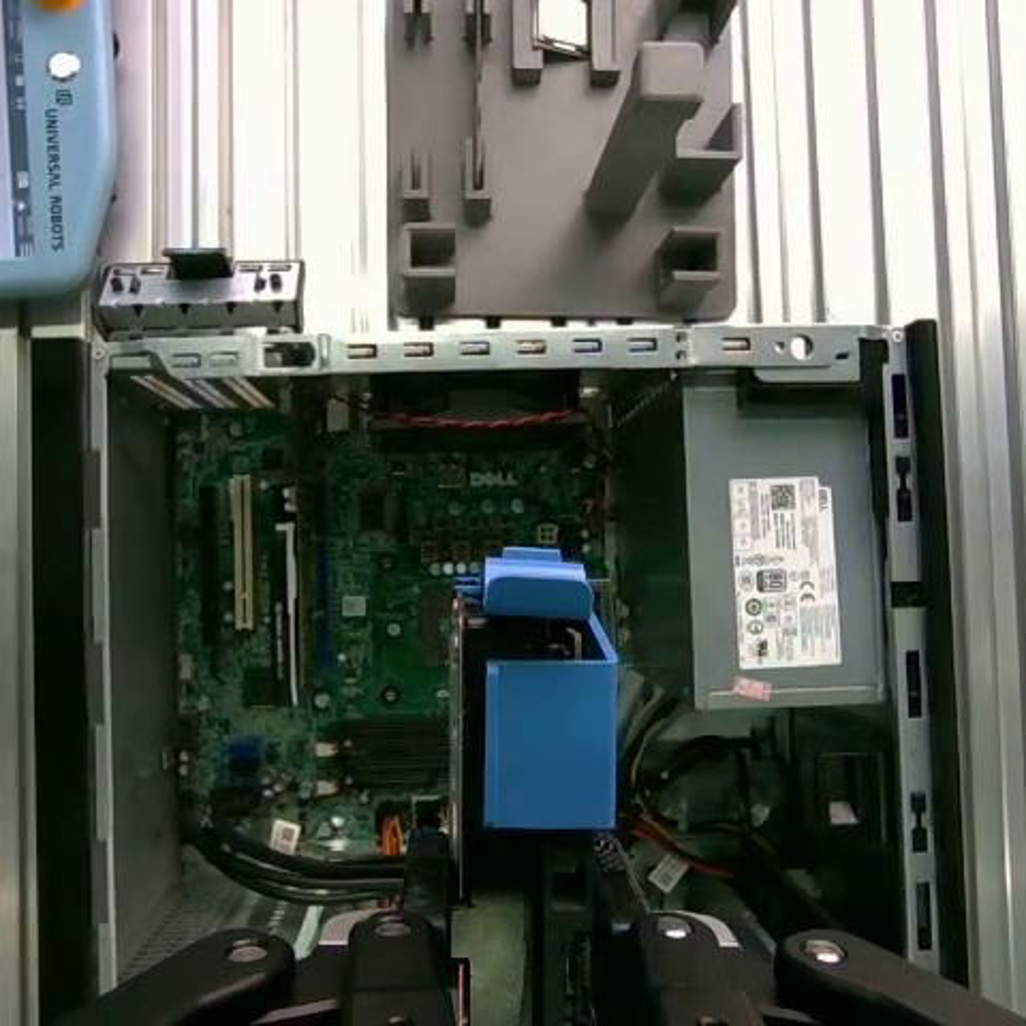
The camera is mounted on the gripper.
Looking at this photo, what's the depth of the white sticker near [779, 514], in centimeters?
About 34.6 cm.

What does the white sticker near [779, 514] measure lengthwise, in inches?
About 3.0 in.

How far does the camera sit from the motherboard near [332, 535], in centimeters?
About 48.0 cm.

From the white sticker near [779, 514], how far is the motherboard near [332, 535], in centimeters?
About 24.5 cm.

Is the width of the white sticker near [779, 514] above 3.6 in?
No.

